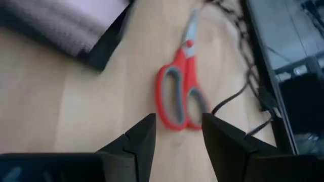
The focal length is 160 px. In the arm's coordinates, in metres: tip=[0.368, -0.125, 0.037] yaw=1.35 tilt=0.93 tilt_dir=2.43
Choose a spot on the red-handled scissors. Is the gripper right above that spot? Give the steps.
Red-handled scissors: pixel (179, 98)
Where the gripper would land: (145, 131)
Offset right in the image ≈ 0.036 m
Offset up in the image ≈ 0.038 m
Image right, in the arm's axes = (cos(yaw), sin(yaw)) = (cos(1.35), sin(1.35)) = (0.219, 0.976)
Image up, in the arm's axes = (-sin(yaw), cos(yaw)) = (-0.976, 0.219)
Move = offset right × image right + offset up × image up = 0.036 × (0.219, 0.976) + 0.038 × (-0.976, 0.219) = (-0.029, 0.043) m
New position = tip + move = (0.368, -0.125) + (-0.029, 0.043) = (0.339, -0.082) m
Distance to move = √((-0.029)² + 0.043²) = 0.052 m
Lined up (within 0.02 m)? 0.052 ≥ 0.02, so no
